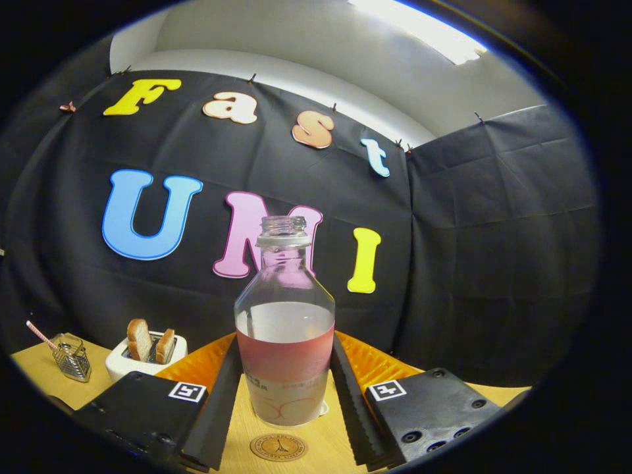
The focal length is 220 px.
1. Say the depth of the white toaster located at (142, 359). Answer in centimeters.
20.9 cm
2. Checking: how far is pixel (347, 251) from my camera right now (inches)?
33.6 in
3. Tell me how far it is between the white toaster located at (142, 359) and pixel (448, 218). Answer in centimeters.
137.0 cm
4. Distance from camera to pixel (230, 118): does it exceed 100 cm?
no
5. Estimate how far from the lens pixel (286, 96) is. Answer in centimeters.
87.5 cm
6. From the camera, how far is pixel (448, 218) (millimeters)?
1045 mm
